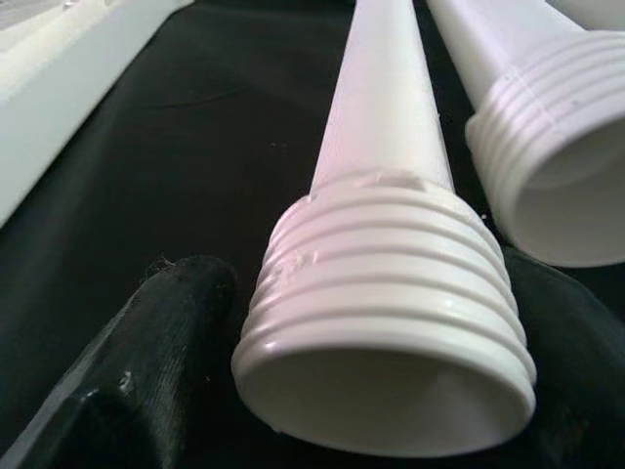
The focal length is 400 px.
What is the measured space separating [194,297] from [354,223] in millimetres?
32

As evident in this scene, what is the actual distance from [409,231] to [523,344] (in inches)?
1.00

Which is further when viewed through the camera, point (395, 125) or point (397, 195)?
point (395, 125)

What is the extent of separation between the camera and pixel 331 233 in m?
0.064

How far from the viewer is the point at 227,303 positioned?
78 millimetres

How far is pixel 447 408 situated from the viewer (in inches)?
2.66

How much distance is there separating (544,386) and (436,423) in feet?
0.062

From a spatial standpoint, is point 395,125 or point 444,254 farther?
point 395,125

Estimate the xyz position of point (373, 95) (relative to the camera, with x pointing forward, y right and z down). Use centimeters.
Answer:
(11.2, 1.7, -3.8)

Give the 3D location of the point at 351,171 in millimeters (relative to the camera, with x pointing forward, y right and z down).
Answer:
(82, 8, -12)

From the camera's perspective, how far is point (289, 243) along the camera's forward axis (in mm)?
70

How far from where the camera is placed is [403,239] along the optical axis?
0.196 ft

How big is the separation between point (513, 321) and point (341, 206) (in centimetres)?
3.3

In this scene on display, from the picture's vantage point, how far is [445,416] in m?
0.068

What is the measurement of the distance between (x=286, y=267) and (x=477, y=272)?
1.20 inches

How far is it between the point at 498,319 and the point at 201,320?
1.90 inches

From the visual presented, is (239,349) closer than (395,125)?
Yes

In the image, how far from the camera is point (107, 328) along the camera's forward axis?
0.209ft

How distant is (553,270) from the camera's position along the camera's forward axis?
0.072 metres

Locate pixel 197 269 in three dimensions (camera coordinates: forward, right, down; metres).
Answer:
(0.078, -0.023, 0.008)

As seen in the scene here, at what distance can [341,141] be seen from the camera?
0.322 feet
